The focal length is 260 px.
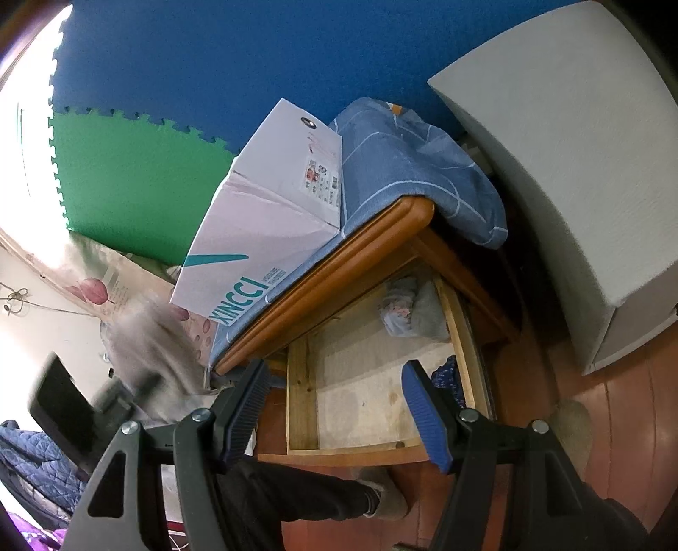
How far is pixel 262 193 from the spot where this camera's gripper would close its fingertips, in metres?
0.155

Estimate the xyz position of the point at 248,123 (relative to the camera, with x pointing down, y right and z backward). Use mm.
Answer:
(-392, -199, -486)

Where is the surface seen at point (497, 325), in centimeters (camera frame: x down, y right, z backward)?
(6.0, 29.8, -41.1)

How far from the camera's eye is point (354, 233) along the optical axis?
221mm

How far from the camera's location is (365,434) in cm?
40.4

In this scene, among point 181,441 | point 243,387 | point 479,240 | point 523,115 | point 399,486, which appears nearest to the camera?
point 181,441

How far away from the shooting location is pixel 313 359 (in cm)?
59.3

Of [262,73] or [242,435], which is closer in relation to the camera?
[242,435]

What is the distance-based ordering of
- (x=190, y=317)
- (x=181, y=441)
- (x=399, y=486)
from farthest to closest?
(x=190, y=317)
(x=399, y=486)
(x=181, y=441)

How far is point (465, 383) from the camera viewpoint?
0.797 feet

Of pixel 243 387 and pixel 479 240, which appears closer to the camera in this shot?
pixel 243 387

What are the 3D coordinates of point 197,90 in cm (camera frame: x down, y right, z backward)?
(-44.5, -30.3, -38.2)

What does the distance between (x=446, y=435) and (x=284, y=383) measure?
562mm

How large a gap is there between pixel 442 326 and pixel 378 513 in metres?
0.518

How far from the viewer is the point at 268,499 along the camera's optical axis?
1.104ft

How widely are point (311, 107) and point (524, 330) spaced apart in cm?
68.0

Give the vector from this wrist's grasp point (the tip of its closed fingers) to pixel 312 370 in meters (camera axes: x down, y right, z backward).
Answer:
(0.140, -0.053, -0.447)

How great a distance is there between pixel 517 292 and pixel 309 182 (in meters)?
0.538

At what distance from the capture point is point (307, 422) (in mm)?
496

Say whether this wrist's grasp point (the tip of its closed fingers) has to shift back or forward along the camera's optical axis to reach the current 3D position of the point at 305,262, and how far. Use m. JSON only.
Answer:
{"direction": "forward", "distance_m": 0.140}

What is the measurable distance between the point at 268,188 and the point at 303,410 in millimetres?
449

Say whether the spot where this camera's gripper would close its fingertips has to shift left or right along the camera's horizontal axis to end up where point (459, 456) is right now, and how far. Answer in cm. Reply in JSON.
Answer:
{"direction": "right", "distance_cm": 3.6}

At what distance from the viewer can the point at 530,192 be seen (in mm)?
166

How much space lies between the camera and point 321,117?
1.586 feet

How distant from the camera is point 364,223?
0.704 ft

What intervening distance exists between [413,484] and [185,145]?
1.061 meters

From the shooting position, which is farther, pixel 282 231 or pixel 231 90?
pixel 231 90
